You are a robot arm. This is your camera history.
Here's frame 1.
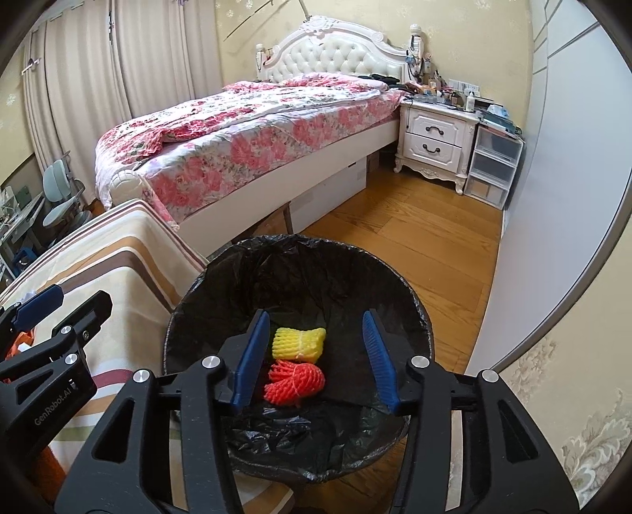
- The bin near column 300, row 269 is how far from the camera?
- It's roughly 31.9 cm from the lens.
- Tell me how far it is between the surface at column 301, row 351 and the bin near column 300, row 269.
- Estimated: 10.5 cm.
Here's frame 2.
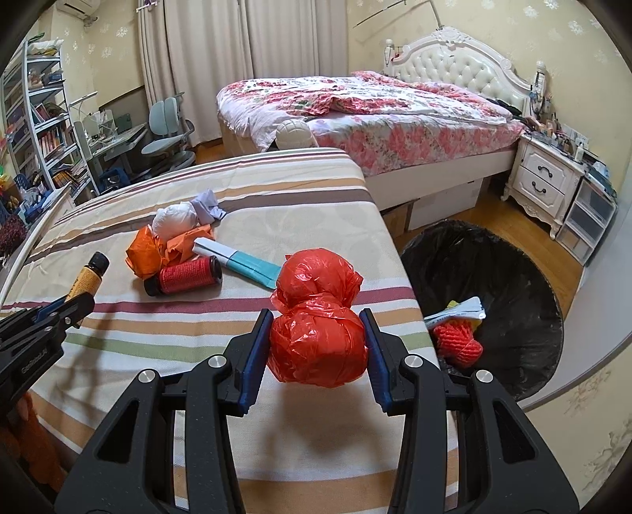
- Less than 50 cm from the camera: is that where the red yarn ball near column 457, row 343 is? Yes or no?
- Yes
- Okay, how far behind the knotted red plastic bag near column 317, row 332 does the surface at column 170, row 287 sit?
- by 7.7 cm
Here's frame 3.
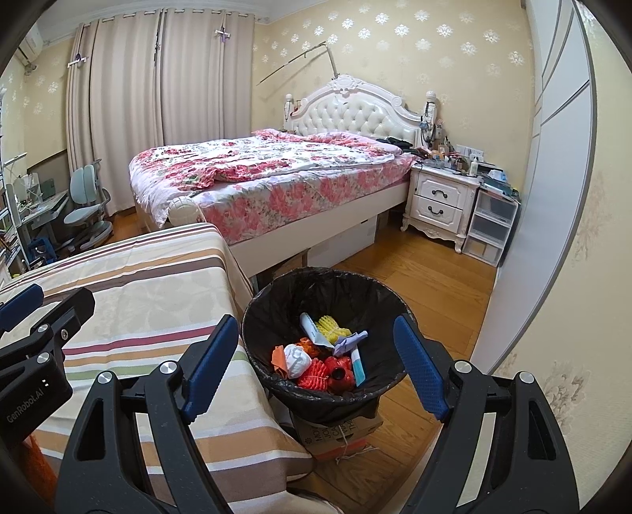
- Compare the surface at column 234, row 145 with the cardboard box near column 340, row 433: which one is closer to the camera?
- The cardboard box near column 340, row 433 is closer.
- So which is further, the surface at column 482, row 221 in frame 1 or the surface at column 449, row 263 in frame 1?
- My answer is the surface at column 482, row 221 in frame 1.
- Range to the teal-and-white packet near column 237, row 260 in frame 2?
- The camera is 19.3 cm from the teal-and-white packet near column 237, row 260 in frame 2.
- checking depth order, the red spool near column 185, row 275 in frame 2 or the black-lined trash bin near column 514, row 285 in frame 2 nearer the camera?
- The red spool, I think.
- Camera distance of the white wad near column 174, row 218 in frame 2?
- About 21.2 cm from the camera.
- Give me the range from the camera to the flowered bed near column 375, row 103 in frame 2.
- Looks like 73.0 cm.
